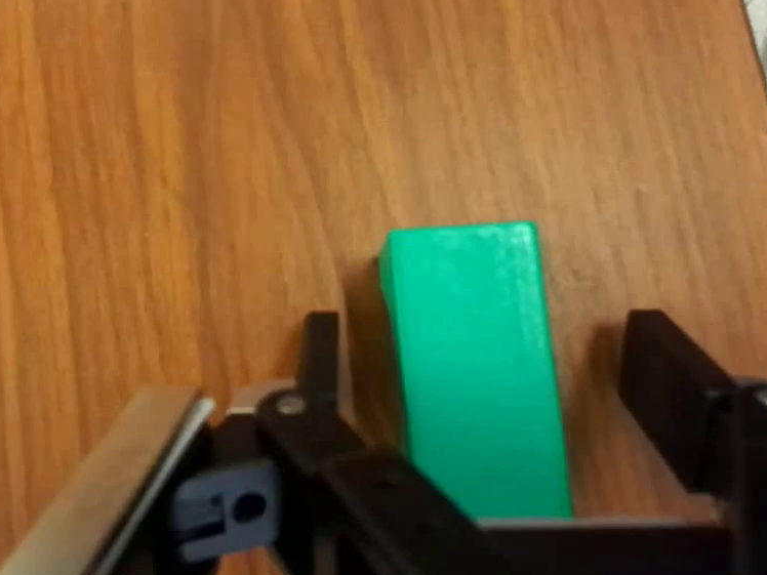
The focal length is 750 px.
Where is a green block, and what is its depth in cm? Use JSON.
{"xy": [458, 271], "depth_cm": 15.3}
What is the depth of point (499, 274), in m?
0.153
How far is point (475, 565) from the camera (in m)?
0.078
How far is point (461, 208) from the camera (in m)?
0.184
